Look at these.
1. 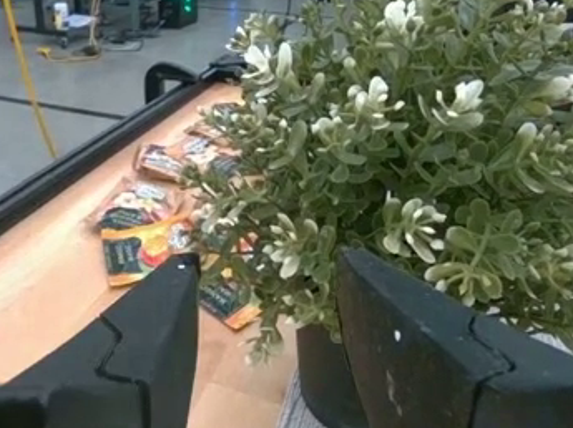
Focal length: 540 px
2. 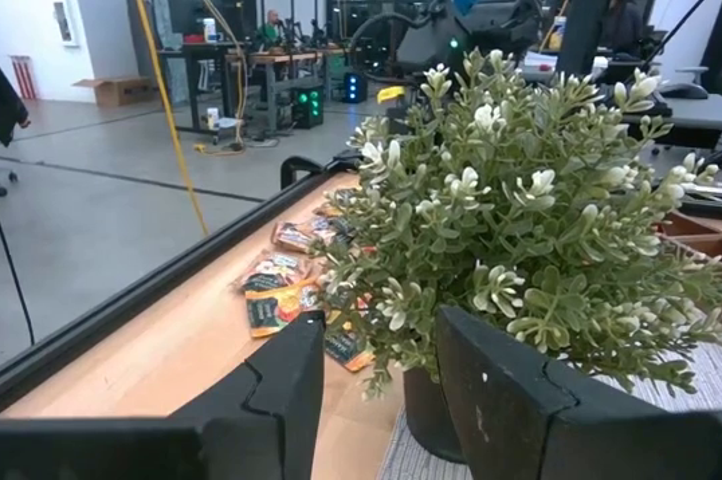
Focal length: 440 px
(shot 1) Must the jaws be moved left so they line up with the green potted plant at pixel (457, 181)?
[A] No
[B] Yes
A

